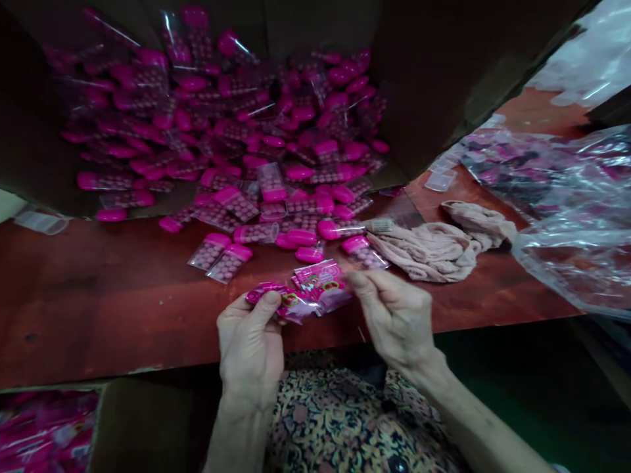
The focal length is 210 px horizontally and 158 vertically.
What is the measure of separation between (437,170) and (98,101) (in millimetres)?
564

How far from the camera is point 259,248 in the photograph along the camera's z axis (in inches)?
11.59

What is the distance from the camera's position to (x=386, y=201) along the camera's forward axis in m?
0.37

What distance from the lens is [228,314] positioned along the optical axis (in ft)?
0.66

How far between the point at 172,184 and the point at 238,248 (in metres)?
0.20

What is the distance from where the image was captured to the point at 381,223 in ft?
1.02

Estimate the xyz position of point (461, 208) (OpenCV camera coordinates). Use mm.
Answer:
(210, -55, 342)

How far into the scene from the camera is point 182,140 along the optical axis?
311 mm

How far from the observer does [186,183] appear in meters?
0.33

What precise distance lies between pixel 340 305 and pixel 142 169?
1.293ft

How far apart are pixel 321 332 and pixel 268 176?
0.28 meters

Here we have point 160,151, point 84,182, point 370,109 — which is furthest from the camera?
point 370,109

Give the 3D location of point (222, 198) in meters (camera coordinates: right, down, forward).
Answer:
(-0.135, -0.074, 0.282)

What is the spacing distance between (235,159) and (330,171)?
0.605ft

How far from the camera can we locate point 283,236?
27.7cm

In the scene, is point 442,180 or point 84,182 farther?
point 442,180

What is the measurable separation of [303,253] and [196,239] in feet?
0.54

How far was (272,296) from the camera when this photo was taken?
0.622ft

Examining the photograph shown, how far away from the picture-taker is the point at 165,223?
0.28m

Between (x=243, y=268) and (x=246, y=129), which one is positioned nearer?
(x=243, y=268)

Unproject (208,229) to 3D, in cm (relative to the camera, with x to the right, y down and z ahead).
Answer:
(-16.5, -1.4, 29.8)

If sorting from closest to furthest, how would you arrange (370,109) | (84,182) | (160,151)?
(84,182) → (160,151) → (370,109)

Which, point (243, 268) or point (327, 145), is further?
point (327, 145)
